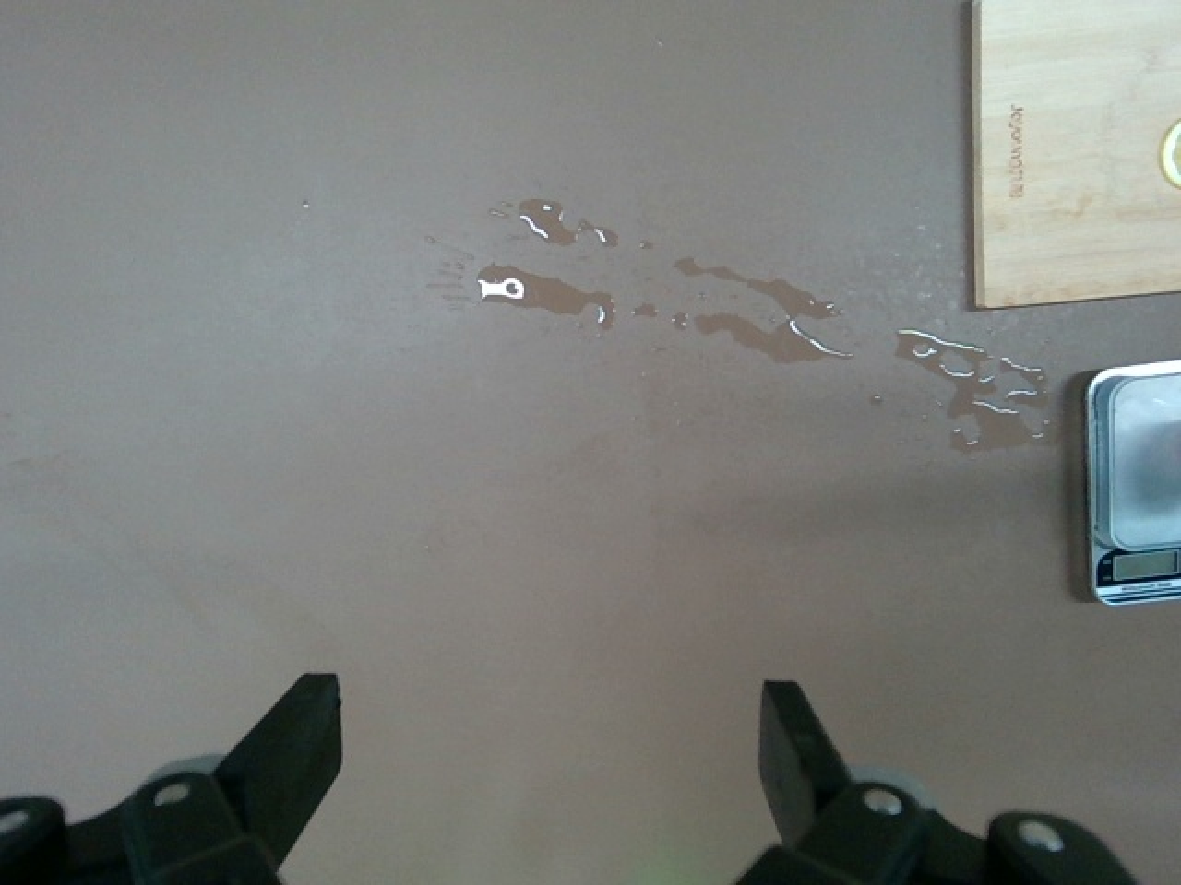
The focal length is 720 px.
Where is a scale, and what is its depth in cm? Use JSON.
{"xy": [1133, 401], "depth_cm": 56.3}
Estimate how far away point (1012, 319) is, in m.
0.592
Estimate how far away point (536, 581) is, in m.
0.638
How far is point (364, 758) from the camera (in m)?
0.670
